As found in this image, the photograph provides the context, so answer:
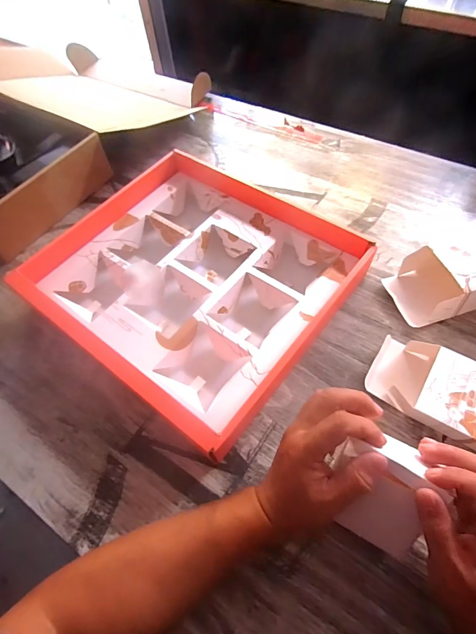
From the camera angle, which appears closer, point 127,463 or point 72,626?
point 72,626

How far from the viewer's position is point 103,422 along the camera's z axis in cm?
43.3

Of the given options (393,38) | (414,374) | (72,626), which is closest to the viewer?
(72,626)

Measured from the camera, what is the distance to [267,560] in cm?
34.5

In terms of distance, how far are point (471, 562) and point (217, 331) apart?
1.051ft

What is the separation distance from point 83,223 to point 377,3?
816mm

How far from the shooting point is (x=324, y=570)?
1.117 feet

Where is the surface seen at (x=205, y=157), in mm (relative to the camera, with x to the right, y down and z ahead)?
(-61, -305, 708)

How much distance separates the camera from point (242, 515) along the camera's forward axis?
31.4 centimetres

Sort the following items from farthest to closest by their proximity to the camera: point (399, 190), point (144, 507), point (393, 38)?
point (393, 38) > point (399, 190) > point (144, 507)

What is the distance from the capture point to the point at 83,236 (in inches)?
21.08

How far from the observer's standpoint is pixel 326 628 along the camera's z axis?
31.7cm

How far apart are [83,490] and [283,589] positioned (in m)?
0.237

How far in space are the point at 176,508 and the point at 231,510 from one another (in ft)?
0.282

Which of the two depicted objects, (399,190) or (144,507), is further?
(399,190)

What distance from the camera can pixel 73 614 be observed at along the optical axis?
0.898 feet

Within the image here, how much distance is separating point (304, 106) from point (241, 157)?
78.9 cm

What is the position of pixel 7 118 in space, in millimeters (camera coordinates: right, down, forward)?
(-437, -374, 703)

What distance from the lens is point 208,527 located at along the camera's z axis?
0.313m

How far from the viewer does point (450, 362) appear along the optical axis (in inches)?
15.33

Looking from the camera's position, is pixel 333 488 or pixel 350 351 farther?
pixel 350 351

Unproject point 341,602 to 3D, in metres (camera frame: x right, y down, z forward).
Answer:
(0.098, 0.273, 0.327)

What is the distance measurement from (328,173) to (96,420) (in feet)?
1.821
